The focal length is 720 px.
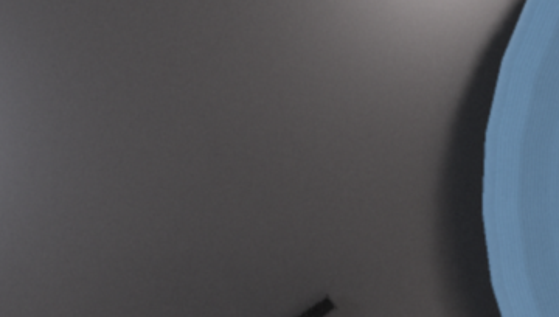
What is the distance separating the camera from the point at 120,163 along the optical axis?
0.711ft

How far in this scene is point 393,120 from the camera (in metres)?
0.221

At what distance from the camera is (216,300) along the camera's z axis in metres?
0.214

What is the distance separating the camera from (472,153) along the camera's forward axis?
221 mm
